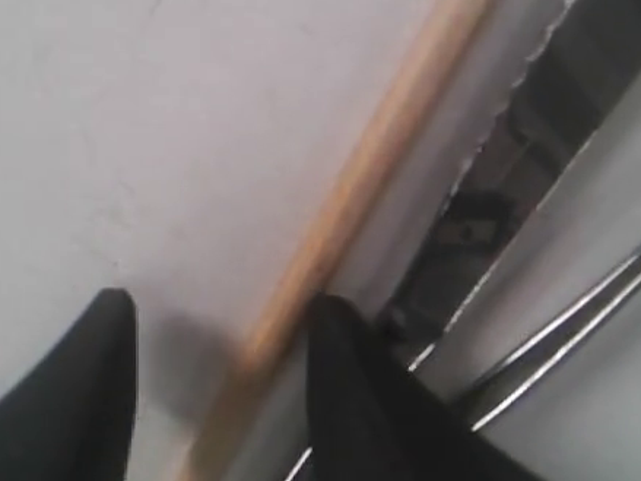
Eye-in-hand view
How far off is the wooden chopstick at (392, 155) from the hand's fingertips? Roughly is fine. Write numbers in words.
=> forty-nine millimetres
